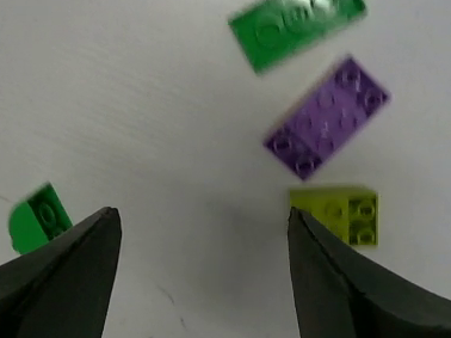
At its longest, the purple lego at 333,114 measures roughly 0.061 metres.
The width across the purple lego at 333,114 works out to 0.032 metres.
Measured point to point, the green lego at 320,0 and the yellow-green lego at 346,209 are 0.110 metres apart.
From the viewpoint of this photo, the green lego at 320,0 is 0.237 metres away.
